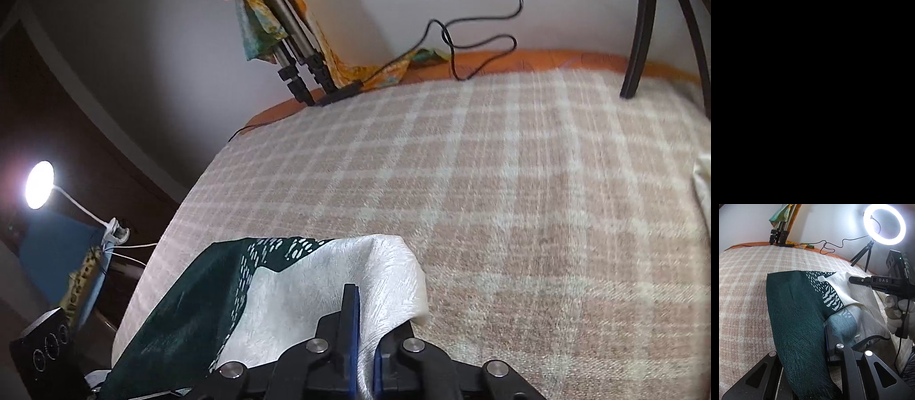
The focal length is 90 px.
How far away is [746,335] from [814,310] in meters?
0.12

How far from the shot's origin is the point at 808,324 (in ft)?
0.36

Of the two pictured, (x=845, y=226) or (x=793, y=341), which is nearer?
(x=793, y=341)

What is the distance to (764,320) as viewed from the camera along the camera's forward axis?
13.3 centimetres

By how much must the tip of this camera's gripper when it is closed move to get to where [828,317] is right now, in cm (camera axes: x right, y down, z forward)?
(1.2, -1.5, 0.1)

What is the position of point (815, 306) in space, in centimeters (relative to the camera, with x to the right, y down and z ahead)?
(-0.3, 0.6, 13.5)

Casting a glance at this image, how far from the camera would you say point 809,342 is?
9.0 cm

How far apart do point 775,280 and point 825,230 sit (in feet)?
1.26

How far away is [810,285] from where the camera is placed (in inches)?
6.18

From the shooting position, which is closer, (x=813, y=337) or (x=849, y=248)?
(x=813, y=337)

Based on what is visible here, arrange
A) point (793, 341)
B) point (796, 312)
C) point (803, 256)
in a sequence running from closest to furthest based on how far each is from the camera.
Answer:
point (793, 341)
point (796, 312)
point (803, 256)

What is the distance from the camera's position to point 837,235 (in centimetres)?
37.3

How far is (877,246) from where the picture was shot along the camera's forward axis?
1.414ft

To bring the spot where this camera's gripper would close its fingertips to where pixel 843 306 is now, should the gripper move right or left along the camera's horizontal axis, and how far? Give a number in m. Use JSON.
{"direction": "right", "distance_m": 0.038}

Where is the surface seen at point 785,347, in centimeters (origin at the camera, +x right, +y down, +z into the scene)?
(-3.1, 4.4, 7.8)

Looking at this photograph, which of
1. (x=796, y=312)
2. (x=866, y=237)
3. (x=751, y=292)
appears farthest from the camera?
(x=866, y=237)

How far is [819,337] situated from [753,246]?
0.44 m

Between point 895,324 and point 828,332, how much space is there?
0.14m

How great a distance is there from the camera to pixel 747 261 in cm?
21.0

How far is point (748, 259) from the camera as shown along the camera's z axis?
0.22m

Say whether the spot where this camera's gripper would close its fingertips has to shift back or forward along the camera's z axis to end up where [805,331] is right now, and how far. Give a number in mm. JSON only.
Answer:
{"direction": "back", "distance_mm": 30}

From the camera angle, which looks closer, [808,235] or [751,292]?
[751,292]

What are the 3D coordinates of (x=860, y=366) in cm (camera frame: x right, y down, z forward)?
(3.6, 5.5, 5.8)

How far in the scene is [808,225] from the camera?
0.32 meters

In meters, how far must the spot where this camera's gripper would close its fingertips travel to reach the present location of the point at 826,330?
0.03

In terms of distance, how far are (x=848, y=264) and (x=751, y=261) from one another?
1.422ft

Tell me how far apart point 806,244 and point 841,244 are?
0.20m
